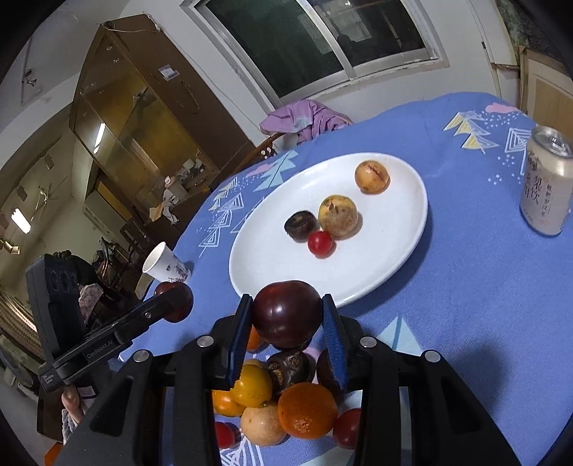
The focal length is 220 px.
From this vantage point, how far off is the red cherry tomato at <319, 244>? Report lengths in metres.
roughly 0.232 m
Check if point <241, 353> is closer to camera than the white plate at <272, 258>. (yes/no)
yes
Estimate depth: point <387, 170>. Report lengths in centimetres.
roughly 25.7 cm
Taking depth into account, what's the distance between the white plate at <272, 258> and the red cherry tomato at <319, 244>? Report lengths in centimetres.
roughly 8.2 cm
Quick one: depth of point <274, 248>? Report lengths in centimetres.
roughly 30.4 cm
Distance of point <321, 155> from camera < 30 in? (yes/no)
yes
